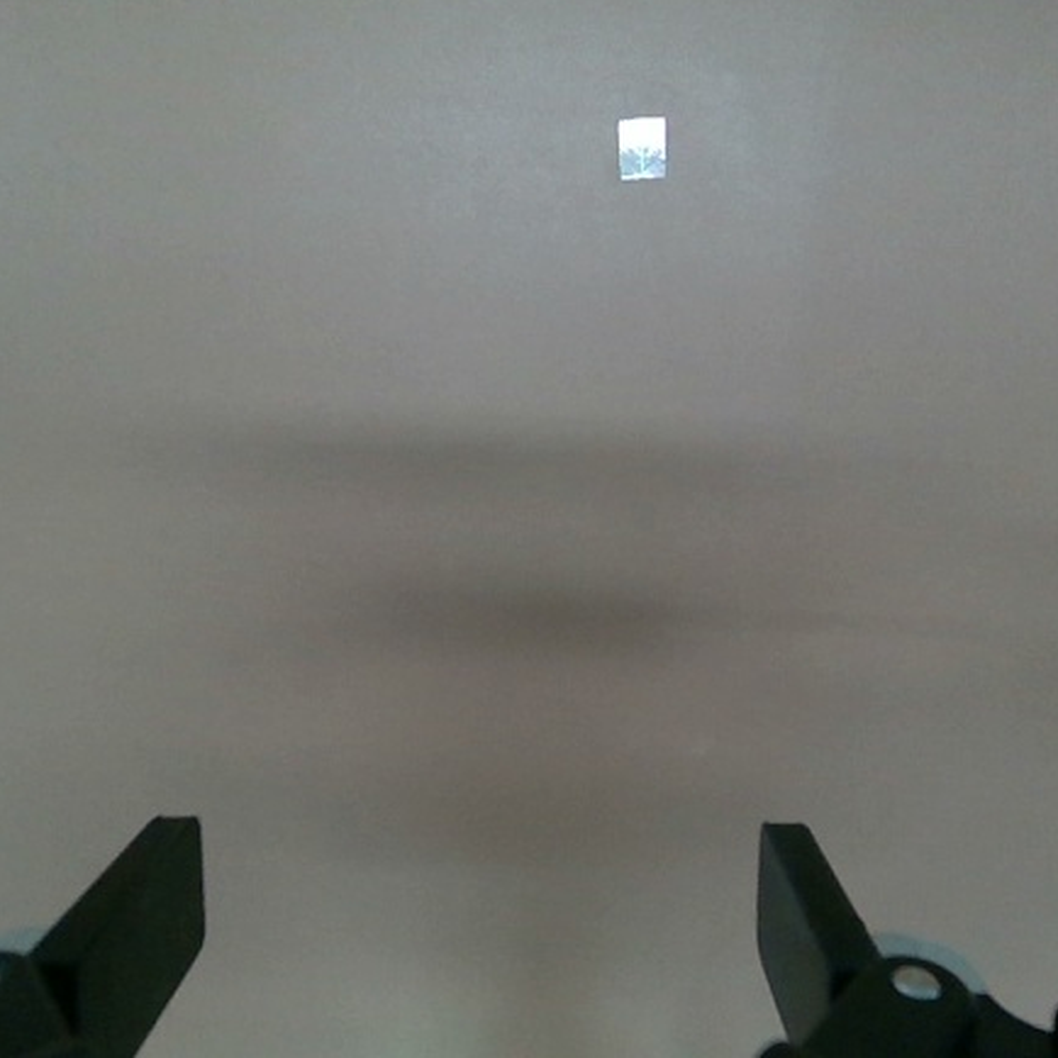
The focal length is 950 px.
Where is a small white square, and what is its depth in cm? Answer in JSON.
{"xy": [642, 137], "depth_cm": 49.8}
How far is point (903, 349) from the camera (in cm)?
52.0
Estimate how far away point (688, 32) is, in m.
0.48
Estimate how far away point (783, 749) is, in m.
0.58
